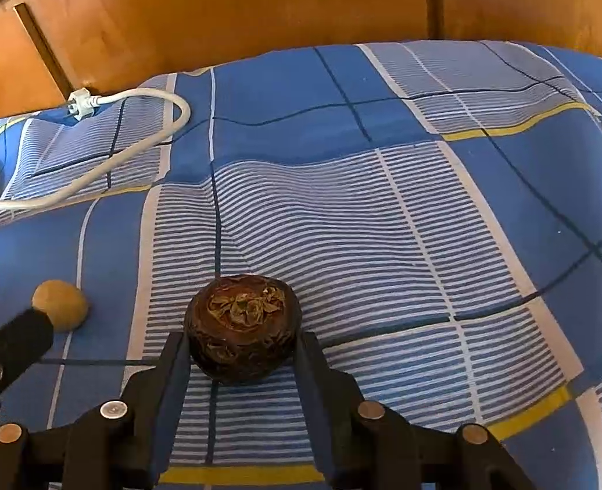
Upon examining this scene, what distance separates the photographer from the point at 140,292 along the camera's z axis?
153 mm

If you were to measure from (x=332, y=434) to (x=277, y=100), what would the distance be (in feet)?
0.711

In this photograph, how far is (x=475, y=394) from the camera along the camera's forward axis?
110 mm

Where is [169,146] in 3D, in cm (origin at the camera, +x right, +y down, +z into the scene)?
(-8.4, -6.5, 21.7)

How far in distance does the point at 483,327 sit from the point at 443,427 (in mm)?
42

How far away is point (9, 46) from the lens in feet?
0.755

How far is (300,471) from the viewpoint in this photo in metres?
0.101

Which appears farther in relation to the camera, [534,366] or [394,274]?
[394,274]

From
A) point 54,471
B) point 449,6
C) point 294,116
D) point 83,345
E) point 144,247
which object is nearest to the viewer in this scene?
point 54,471

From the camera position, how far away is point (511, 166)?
17.6 centimetres

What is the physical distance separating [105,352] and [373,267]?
12.2 cm

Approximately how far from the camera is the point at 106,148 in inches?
8.90

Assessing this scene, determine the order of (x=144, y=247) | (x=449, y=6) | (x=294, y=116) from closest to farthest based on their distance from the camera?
(x=144, y=247) → (x=294, y=116) → (x=449, y=6)

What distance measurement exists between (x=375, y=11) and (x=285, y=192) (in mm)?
240

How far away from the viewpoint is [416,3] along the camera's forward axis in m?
0.283

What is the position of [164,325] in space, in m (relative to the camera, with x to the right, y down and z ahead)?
(-0.058, 0.035, 0.143)

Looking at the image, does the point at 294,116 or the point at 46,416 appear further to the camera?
the point at 294,116

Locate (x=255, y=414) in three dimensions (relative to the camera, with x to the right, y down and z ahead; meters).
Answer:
(-0.014, 0.060, 0.116)

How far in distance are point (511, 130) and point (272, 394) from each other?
0.685 feet

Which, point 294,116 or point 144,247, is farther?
point 294,116

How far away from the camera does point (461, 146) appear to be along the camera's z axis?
191 mm

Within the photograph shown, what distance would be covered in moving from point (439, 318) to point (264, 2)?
0.964ft

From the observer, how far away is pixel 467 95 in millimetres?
223
